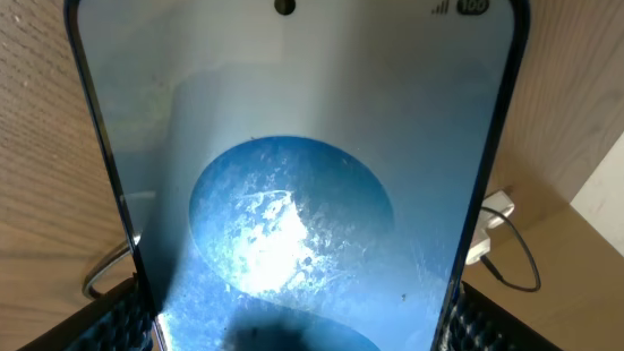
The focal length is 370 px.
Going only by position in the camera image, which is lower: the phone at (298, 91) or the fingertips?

the fingertips

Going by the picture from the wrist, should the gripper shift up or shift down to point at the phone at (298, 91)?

up

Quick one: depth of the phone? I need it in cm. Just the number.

6.8

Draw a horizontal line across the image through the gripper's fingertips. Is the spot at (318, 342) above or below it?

below

